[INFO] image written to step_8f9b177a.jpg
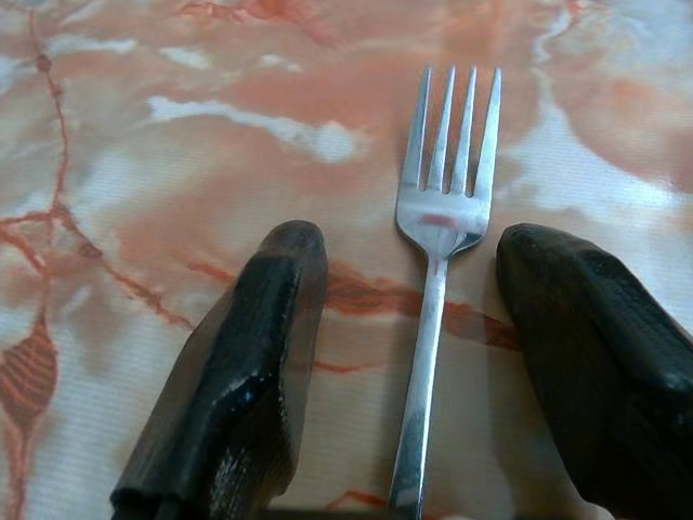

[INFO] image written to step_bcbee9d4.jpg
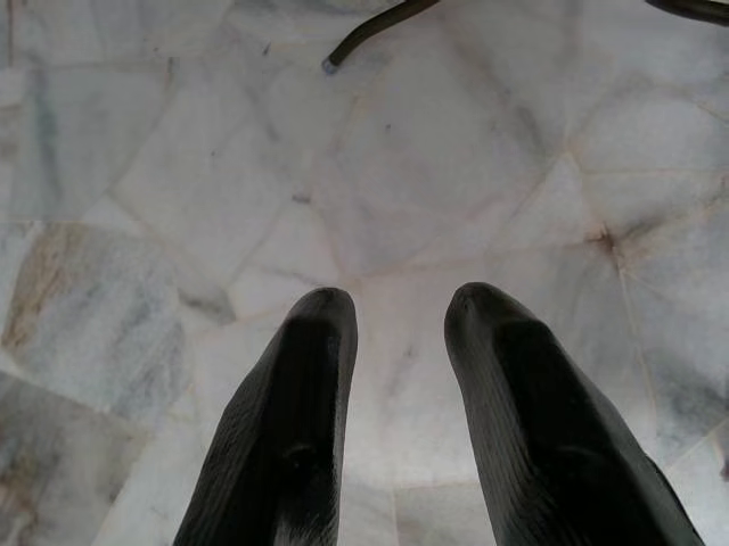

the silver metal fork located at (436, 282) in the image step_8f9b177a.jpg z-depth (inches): 4.0
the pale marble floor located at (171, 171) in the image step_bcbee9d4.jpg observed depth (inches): 33.6
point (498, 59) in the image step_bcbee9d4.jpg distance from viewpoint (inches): 29.3
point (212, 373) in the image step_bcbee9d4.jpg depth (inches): 31.5
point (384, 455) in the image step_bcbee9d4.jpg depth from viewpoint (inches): 27.9
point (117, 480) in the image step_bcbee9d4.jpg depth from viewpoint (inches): 33.0
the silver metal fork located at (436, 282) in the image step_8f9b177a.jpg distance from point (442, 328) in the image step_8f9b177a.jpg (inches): 0.4
